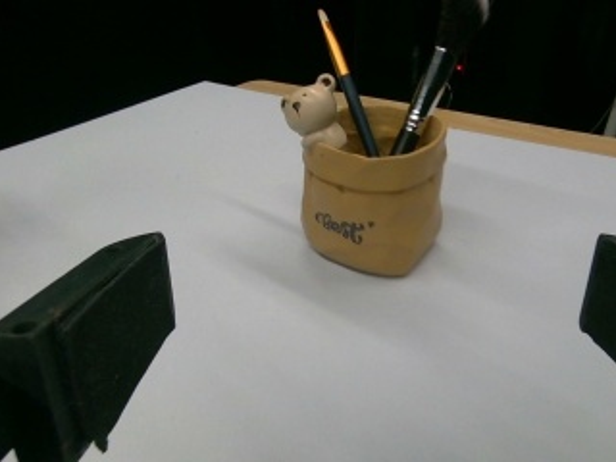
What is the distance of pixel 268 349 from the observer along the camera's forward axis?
8.16 inches

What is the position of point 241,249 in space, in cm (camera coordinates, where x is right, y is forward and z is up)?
(-4.3, 28.0, -1.2)

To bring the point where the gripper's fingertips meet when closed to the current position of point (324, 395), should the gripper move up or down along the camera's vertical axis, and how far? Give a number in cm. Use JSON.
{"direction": "down", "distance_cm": 6.5}

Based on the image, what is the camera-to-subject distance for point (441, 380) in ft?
0.59

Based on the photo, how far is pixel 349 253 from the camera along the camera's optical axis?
9.25 inches

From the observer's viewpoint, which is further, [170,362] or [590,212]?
[590,212]

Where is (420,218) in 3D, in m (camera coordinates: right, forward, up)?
(0.060, 0.219, 0.007)

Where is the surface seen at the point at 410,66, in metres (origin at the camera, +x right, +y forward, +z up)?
(0.397, 1.577, 0.632)

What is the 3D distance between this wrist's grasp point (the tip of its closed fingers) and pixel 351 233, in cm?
11.5

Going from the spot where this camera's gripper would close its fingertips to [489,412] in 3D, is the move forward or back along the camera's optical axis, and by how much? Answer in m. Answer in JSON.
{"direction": "forward", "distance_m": 0.052}

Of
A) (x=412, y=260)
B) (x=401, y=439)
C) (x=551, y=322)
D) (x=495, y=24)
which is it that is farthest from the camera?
(x=495, y=24)

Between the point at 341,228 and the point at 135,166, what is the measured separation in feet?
0.86

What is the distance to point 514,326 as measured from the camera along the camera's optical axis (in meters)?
0.20

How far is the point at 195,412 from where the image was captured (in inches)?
7.25

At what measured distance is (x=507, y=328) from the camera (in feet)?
0.65

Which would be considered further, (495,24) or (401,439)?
(495,24)

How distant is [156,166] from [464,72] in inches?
72.00

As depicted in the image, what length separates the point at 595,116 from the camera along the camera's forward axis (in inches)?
58.90

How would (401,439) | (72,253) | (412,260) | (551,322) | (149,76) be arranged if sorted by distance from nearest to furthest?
(401,439) < (551,322) < (412,260) < (72,253) < (149,76)

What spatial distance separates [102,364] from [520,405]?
16.1 centimetres

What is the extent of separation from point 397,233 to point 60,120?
45.67 inches

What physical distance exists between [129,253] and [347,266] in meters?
0.18

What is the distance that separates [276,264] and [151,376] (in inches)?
3.67

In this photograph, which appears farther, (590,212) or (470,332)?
(590,212)

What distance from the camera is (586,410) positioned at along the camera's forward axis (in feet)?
0.52

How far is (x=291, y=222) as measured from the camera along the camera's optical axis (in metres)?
0.30

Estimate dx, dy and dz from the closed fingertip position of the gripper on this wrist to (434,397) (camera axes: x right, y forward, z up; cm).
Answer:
(3.6, 6.2, -6.4)
